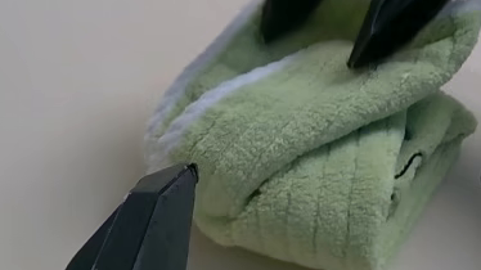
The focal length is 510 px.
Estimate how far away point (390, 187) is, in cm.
20.1
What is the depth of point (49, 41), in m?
0.37
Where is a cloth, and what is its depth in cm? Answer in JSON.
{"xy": [322, 157], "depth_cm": 20.6}
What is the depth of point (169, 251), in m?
0.10
